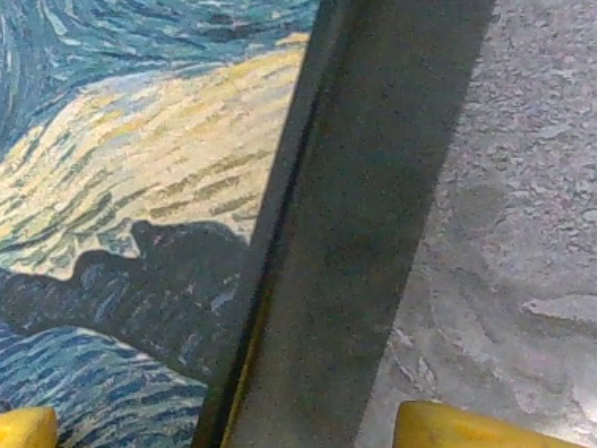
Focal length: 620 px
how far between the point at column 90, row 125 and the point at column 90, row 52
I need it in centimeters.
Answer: Approximately 1.1 cm
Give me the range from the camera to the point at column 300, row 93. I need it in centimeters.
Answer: Approximately 7.4 cm
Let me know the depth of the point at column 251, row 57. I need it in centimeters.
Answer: Approximately 7.6 cm
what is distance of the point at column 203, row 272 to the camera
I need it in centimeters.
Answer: Approximately 7.9 cm
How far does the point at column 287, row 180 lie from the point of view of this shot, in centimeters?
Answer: Approximately 7.6 cm
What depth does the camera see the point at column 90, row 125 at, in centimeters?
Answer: Approximately 8.7 cm
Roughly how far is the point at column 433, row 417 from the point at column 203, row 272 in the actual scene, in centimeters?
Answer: Approximately 3.8 cm
